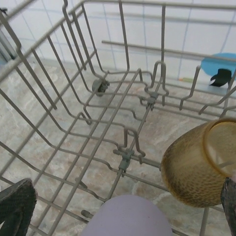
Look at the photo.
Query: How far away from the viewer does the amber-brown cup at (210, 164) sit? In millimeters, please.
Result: 131 millimetres.
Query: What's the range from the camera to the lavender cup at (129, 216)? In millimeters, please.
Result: 160 millimetres.
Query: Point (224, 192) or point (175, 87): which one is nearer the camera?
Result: Point (224, 192).
